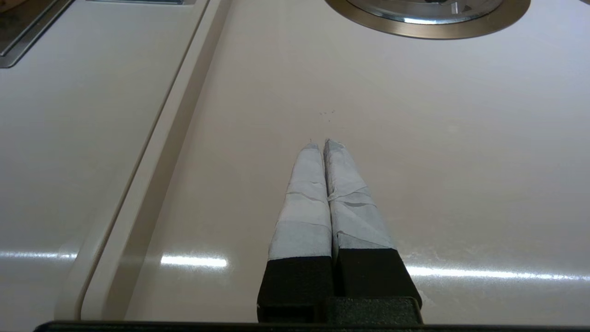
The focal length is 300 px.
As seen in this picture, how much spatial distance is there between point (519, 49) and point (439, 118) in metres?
0.176

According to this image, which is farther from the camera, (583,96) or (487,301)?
(583,96)

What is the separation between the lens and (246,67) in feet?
1.202

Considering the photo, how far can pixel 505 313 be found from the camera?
0.200 metres

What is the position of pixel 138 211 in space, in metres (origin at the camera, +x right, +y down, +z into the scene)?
(-0.120, 0.032, 0.228)

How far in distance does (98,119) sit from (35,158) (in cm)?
6.9

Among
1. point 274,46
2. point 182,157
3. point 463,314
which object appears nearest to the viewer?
point 463,314

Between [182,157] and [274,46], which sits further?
[274,46]

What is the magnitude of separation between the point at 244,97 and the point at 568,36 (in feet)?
1.369

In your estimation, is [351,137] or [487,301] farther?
[351,137]

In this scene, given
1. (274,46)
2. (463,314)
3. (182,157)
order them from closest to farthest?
1. (463,314)
2. (182,157)
3. (274,46)

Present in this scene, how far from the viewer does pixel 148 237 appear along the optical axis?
23.5cm

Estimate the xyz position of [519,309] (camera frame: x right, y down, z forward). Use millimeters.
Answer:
(153, 95, 201)

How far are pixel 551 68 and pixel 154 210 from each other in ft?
1.482

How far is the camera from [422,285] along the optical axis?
21.3 centimetres

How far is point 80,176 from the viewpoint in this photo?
278 millimetres

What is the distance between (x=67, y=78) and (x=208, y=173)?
9.95 inches

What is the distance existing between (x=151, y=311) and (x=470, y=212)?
256 mm

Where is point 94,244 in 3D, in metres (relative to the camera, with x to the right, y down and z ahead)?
(-0.142, 0.053, 0.210)

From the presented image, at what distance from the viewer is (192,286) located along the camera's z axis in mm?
217

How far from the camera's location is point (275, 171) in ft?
0.895

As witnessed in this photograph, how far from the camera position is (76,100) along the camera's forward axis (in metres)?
0.343

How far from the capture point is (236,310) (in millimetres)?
207
